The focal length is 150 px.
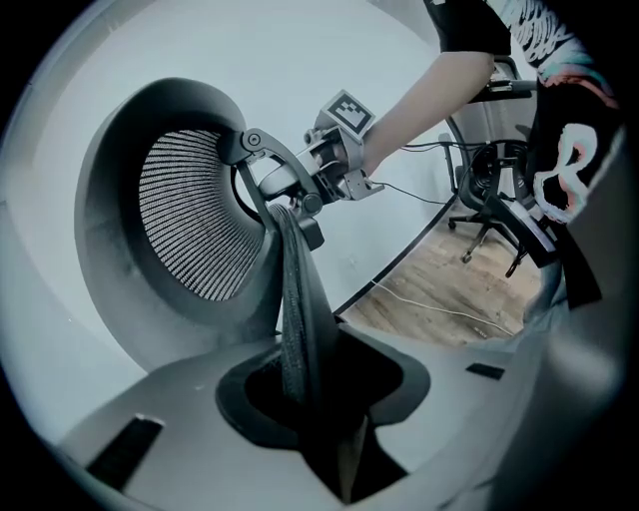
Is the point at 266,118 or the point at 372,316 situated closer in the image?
the point at 266,118

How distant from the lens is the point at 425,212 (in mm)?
1059

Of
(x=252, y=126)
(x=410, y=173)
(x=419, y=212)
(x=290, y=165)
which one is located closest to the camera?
(x=290, y=165)

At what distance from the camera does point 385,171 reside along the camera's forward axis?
2.679ft

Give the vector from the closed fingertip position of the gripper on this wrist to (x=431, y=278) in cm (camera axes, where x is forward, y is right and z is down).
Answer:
(78.9, 78.0, 11.5)

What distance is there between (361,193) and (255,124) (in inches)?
25.63

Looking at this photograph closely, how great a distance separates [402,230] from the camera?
1037mm

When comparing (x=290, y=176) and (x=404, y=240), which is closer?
(x=290, y=176)

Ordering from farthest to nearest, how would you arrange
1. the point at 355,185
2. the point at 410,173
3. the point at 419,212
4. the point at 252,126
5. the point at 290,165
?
the point at 419,212
the point at 410,173
the point at 252,126
the point at 355,185
the point at 290,165

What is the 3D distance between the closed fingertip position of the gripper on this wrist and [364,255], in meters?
0.938

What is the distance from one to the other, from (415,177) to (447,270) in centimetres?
70.4

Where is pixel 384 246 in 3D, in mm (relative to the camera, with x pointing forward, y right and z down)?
(1030, 476, -64)

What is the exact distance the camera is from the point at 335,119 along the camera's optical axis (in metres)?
0.151

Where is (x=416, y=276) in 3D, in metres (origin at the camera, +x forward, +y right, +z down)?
(0.977, 0.714, 0.161)

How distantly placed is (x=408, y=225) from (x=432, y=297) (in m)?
0.557

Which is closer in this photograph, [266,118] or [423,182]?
[266,118]

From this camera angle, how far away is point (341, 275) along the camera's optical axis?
994 millimetres

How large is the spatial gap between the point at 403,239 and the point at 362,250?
0.391 metres

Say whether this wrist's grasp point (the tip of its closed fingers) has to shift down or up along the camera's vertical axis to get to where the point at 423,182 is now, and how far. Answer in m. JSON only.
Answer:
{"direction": "up", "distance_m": 0.609}

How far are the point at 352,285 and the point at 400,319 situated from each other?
0.399 meters

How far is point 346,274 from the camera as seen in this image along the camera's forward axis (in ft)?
3.296

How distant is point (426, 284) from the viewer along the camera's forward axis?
895mm

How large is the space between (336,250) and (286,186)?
2.461 ft

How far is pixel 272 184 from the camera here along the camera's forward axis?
0.170 m

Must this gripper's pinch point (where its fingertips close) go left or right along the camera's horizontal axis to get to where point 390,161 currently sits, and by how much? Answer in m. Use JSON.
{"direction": "right", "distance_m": 0.444}

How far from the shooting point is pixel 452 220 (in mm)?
998

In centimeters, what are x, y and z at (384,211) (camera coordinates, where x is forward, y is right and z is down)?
(91.8, 43.3, -28.8)
